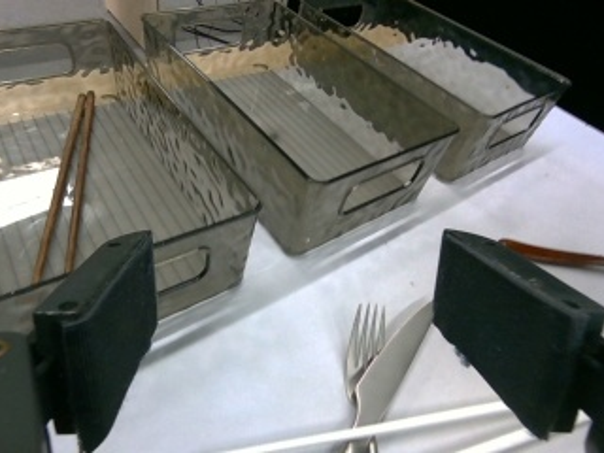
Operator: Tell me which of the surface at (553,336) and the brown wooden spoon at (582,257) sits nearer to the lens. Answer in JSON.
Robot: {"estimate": "surface at (553,336)"}
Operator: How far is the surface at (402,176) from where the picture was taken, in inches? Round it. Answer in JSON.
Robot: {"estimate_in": 15}
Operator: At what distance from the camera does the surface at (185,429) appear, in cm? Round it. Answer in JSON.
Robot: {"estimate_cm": 21}
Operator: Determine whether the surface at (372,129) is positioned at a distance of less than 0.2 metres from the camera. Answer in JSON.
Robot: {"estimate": false}
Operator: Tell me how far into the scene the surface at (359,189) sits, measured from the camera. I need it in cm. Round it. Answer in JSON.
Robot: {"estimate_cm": 37}
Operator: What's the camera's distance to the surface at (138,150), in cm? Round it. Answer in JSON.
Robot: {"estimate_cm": 35}
